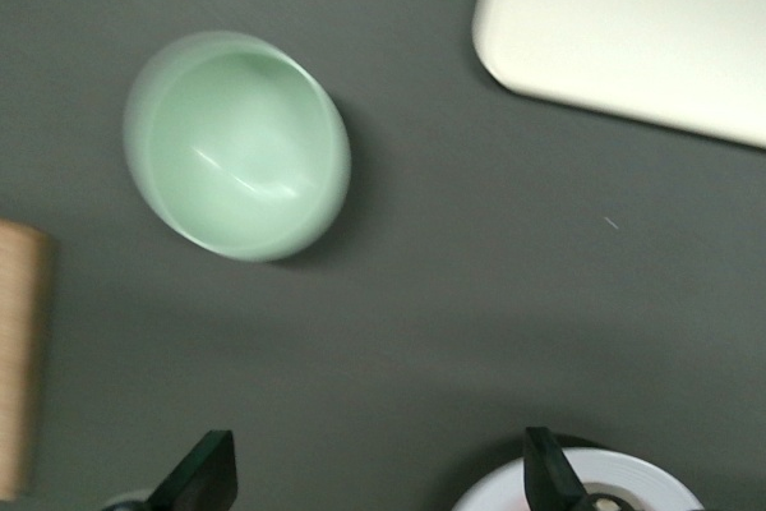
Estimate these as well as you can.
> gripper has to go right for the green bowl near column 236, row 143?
No
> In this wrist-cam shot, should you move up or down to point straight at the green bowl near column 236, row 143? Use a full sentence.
Seen from the hand camera, aiming at the green bowl near column 236, row 143 calls for a shift up.
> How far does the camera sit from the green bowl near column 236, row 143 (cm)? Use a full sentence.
From where the picture was taken, the green bowl near column 236, row 143 is about 36.0 cm away.
